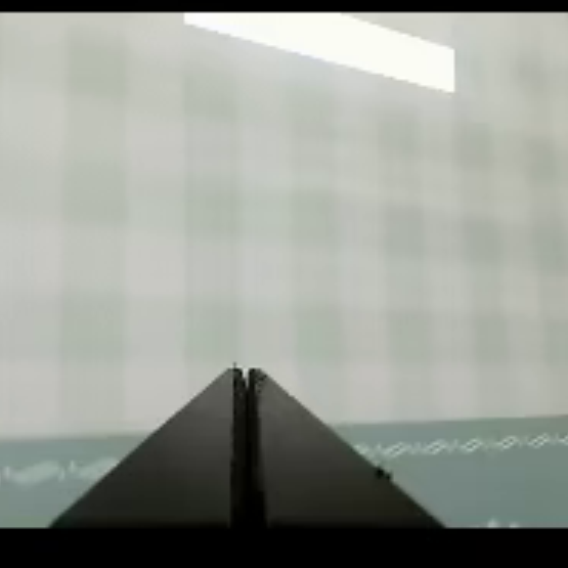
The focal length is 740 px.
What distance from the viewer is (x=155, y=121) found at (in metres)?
0.444

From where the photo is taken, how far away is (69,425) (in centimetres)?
39.5

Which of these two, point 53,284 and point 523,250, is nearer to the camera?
point 53,284

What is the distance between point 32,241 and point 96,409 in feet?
0.325

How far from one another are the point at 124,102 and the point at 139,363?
0.155 meters

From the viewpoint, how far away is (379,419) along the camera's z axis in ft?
1.632

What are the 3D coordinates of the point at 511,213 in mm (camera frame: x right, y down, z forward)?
(178, -56, 586)

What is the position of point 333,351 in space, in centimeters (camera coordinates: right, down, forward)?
(3.2, 4.4, 48.6)

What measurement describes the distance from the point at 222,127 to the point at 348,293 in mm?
137

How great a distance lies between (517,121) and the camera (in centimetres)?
61.0

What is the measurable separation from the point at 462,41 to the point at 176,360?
0.357 meters

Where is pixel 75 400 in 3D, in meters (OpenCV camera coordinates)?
(-0.114, 0.064, 0.398)

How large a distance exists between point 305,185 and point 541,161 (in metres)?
0.236

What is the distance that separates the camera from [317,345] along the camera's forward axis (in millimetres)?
481

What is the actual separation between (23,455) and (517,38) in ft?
1.689

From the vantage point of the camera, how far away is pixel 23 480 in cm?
38.0

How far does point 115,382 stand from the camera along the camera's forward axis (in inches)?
16.18

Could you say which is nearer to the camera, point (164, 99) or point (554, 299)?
point (164, 99)

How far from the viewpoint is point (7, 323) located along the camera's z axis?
38.5cm

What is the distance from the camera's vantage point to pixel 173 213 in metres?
0.441
